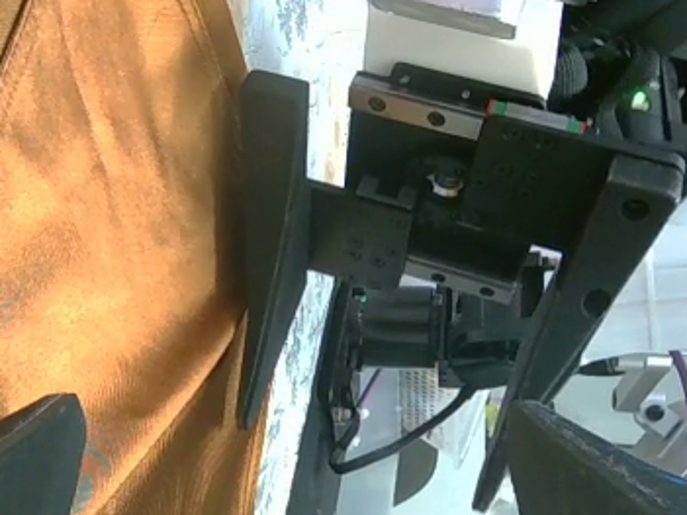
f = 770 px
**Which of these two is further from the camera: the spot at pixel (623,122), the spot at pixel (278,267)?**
the spot at pixel (623,122)

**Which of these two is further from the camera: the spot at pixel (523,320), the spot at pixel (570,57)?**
the spot at pixel (523,320)

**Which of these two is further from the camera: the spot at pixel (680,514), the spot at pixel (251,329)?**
the spot at pixel (251,329)

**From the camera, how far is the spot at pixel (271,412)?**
14.2in

